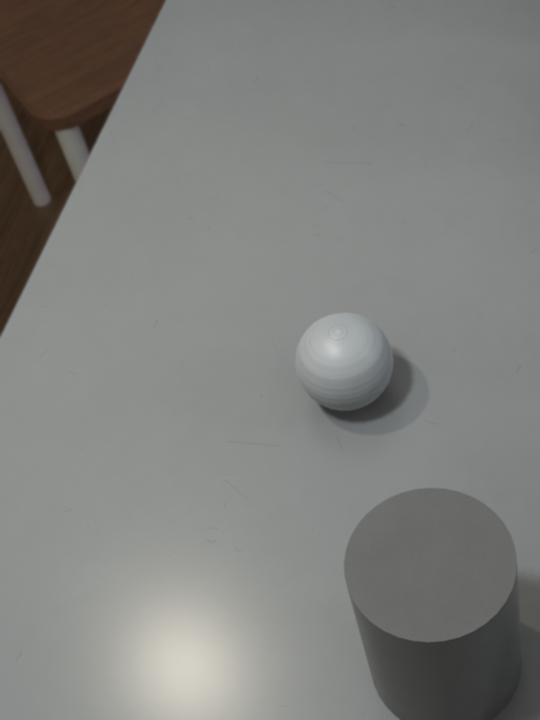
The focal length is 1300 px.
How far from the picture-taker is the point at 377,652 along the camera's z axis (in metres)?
0.450

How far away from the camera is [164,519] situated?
0.563 metres

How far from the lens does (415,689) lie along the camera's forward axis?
456mm

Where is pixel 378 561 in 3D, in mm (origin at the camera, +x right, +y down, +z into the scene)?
(37, 68, 442)

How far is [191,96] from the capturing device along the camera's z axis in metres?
0.726

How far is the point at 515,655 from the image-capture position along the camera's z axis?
468 millimetres

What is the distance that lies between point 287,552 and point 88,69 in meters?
1.089

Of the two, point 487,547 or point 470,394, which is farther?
point 470,394

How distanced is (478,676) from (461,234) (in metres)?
0.250

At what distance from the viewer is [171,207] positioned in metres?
0.676

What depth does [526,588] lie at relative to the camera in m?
0.515

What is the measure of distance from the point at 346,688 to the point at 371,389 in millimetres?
127

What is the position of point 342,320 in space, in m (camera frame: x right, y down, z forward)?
(0.031, -0.017, 0.558)

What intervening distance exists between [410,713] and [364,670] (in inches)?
1.28

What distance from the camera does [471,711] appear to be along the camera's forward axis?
0.471 meters

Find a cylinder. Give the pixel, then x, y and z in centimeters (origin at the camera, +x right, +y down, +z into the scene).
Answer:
(436, 605), at (5.5, 8.1, 42.9)

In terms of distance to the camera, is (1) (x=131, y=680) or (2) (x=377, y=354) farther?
(2) (x=377, y=354)

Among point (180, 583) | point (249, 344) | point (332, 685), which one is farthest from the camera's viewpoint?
point (249, 344)
